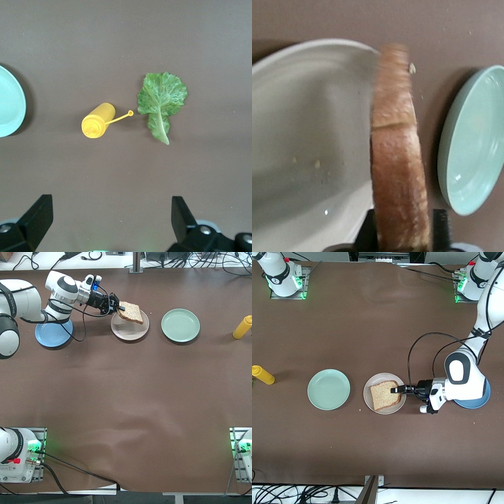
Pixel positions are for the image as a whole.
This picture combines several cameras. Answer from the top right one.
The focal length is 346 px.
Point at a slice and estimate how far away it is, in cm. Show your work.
Pixel: (396, 149)
Edge pixels: (372, 181), (424, 174)
Apparent span = sqrt((424 - 372)**2 + (181 - 174)**2) = 52 px
Actual span ~ 2.0 cm
Distance from the camera = focal length * actual span / apparent span = 346 * 2.0 / 52 = 13.3 cm
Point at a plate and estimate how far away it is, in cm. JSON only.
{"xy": [257, 167], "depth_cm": 20.5}
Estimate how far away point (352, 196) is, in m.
0.286
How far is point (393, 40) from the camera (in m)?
0.298
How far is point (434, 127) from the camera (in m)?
0.393
